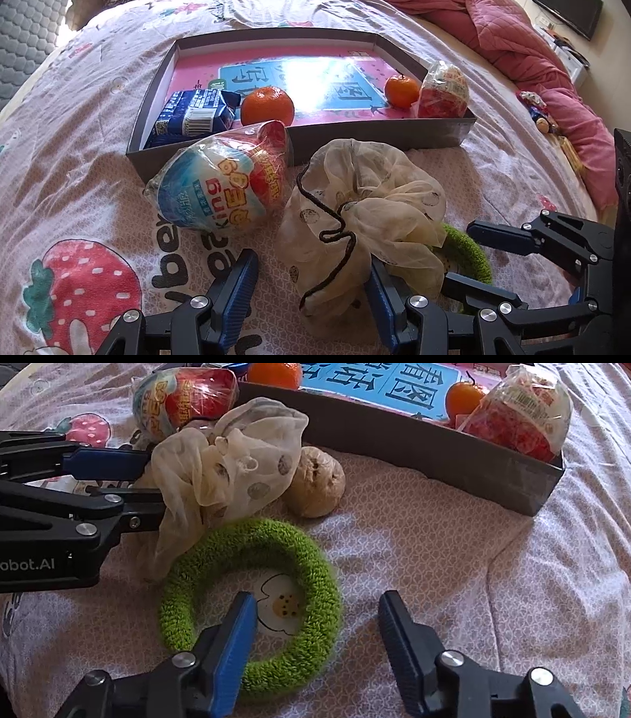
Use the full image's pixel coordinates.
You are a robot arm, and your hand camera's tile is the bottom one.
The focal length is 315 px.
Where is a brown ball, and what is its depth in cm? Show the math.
Location: (315, 482)
Edge pixels: (303, 518), (329, 454)
Apparent size = sqrt((329 - 303)**2 + (518 - 454)**2) = 69 px
True size ~ 3.3 cm
Distance from the camera = focal length * true size / apparent size = 315 * 3.3 / 69 = 15.1 cm
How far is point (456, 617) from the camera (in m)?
0.121
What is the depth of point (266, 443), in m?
0.123
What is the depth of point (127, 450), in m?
0.156
